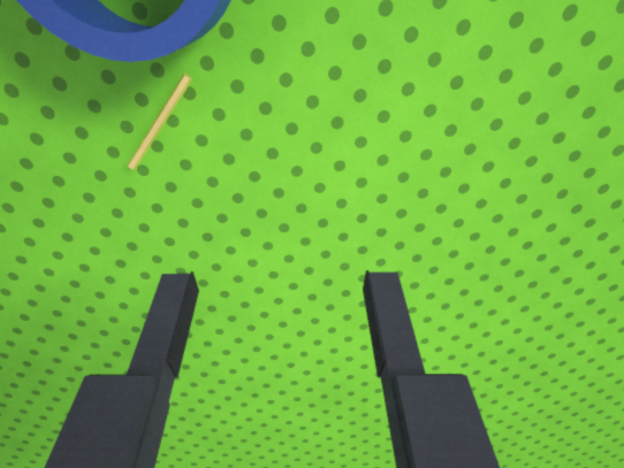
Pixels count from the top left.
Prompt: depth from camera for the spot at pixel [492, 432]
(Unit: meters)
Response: 0.458 meters

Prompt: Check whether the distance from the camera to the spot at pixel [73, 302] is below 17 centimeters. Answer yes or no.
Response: no

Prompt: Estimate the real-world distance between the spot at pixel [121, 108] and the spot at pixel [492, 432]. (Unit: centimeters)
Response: 52.9 centimeters

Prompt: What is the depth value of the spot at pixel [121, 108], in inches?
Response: 8.4 inches

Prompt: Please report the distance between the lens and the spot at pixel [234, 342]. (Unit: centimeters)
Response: 33.4 centimeters

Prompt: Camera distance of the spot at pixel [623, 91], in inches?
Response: 9.4 inches

